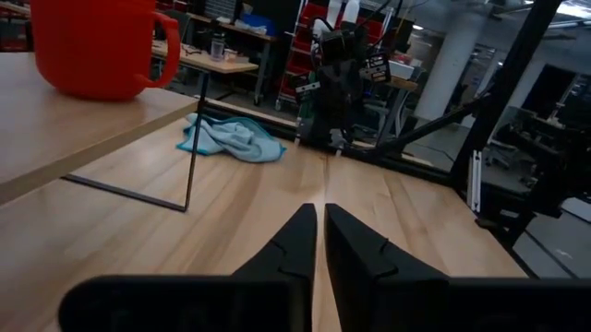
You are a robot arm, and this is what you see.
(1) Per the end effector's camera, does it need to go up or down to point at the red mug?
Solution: Up.
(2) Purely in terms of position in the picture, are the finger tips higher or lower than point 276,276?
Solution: Higher.
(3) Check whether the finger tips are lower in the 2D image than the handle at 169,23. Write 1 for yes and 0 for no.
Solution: 1.
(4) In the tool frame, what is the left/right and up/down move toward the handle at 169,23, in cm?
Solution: Left: 11.1 cm, then up: 8.3 cm.
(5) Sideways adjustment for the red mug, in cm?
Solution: Left: 16.3 cm.
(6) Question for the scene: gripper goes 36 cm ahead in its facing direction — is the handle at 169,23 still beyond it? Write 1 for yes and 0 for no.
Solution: 0
